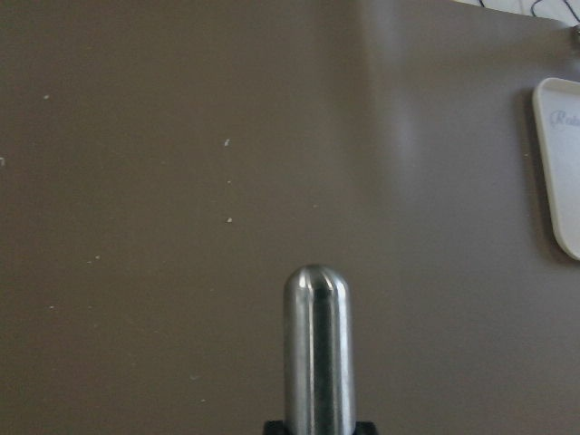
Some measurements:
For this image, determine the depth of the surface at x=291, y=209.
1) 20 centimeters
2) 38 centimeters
2
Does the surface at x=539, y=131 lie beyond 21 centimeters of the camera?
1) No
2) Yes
2
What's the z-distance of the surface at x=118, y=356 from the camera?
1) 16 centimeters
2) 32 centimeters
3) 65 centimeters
2
